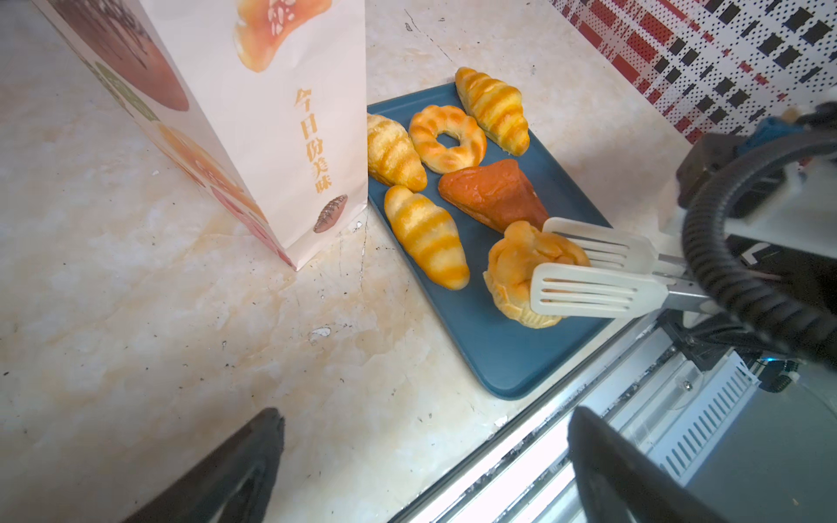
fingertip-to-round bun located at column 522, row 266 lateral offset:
Right: 81mm.
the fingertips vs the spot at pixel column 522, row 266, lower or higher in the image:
Lower.
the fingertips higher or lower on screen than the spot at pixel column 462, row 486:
Higher.
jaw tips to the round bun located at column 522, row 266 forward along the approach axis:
149mm.
